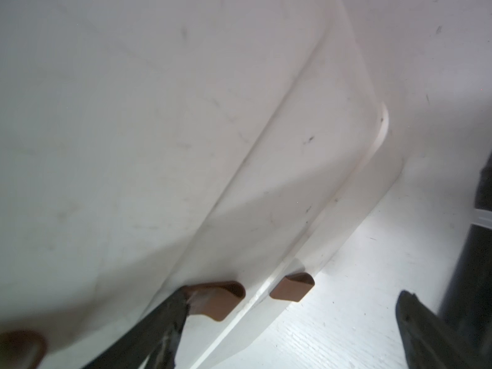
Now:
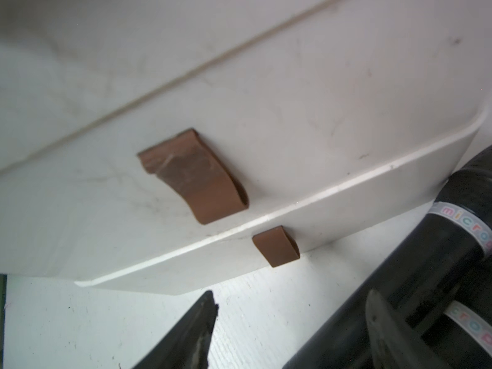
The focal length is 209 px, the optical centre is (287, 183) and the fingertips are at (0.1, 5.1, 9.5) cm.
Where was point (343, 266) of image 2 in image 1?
[355, 265]
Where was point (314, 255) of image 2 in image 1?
[329, 268]
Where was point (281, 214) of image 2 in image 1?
[279, 271]
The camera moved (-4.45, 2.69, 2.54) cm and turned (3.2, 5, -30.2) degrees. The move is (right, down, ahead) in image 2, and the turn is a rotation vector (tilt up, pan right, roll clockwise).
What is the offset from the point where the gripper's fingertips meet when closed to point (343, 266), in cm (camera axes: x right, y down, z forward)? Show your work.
Same point in image 1: (355, 265)
Lens distortion: small
Without the rotation = (355, 265) rotated by (-3.2, -5, 30.2) degrees = (284, 296)
Parallax in x = 284 − 343 = -59 px
Pixels from centre = 284 − 287 = -3 px
Depth = (focal length × move right − pixels from centre × move ahead) / parallax = (209 × (-4.45) − (-3) × 2.54) / (-59) = (-930.05 − (-7.62)) / (-59) = -922.43 / (-59) = 15.6 cm
Right of the camera ≈ 4.2 cm
Down from the camera ≈ 5.8 cm
From the fingertips = (right, down, depth) − fingertips = (4.2, 5.8, 15.6) − (0.1, 5.1, 9.5) = (4.1, 0.7, 6.1) cm
Would closing now pinch that exact spot? no
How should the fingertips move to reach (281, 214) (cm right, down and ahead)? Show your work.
Same point in image 1: (279, 271)
Lens distortion: small
Without the rotation = (279, 271) rotated by (-3.2, -5, 30.2) degrees = (213, 265)
Parallax in x = 213 − 281 = -68 px
Pixels from centre = 213 − 287 = -74 px
Depth = (focal length × move right − pixels from centre × move ahead) / parallax = (209 × (-4.45) − (-74) × 2.54) / (-68) = (-930.05 − (-187.96)) / (-68) = -742.09 / (-68) = 10.9 cm
Right of the camera = (x − centre x) × depth / focal length = (281 − 287) × 10.9 / 209 = -0.3 cm
Down from the camera = (y − centre y) × depth / focal length = (214 − 183) × 10.9 / 209 = 1.6 cm
From the fingertips = (right, down, depth) − fingertips = (-0.3, 1.6, 10.9) − (0.1, 5.1, 9.5) = (-0.4, -3.5, 1.4) cm
Would closing now pinch that exact spot? no
